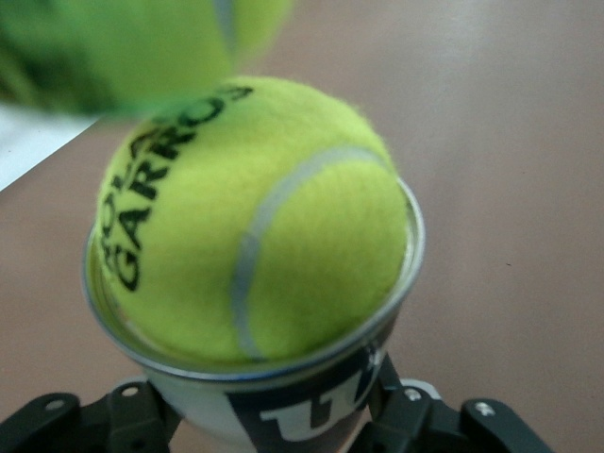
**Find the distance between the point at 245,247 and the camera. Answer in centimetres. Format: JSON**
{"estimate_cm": 8.2}

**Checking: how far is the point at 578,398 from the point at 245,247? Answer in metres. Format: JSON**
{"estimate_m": 0.275}

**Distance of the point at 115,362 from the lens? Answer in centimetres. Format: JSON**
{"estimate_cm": 28.6}

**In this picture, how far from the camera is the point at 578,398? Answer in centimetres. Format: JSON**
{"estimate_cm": 24.3}

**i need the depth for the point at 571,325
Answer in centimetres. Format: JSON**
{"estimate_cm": 27.5}

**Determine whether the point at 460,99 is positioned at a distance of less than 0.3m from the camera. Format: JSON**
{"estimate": false}

